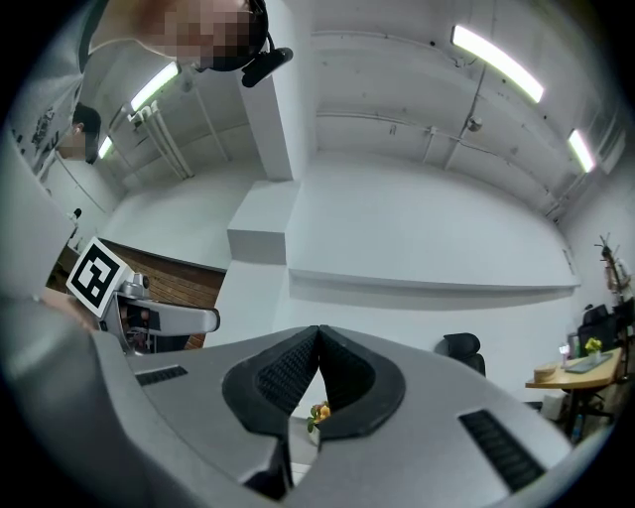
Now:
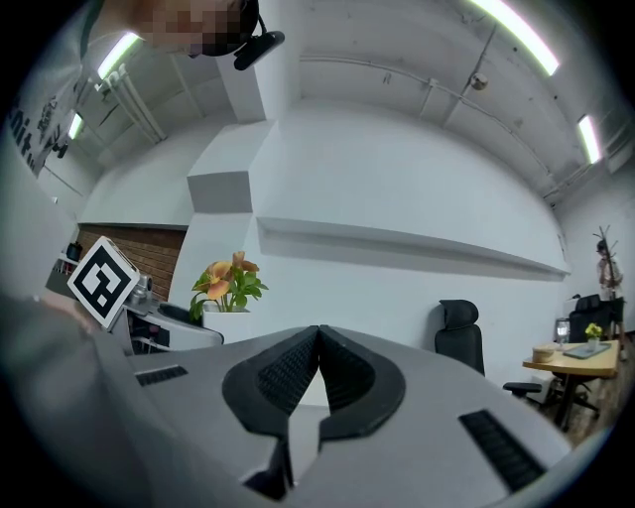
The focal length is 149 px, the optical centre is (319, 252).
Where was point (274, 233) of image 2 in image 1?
[301, 280]
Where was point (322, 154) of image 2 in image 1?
[341, 211]
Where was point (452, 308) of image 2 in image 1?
[455, 340]
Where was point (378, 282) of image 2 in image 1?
[390, 322]
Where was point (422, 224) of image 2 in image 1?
[426, 272]
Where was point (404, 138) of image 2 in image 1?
[410, 188]
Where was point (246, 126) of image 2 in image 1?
[276, 184]
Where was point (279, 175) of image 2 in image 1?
[305, 230]
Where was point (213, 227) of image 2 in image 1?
[251, 275]
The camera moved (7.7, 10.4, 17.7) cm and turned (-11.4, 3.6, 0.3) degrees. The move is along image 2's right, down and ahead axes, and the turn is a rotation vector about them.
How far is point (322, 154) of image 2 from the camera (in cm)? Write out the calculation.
Match in image 1: (341, 211)
Lens distortion: too large to triangulate
Estimated depth ≈ 88.5 cm
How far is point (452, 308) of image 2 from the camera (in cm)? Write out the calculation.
Match in image 1: (455, 340)
Lens distortion: too large to triangulate
Estimated depth ≈ 63.0 cm
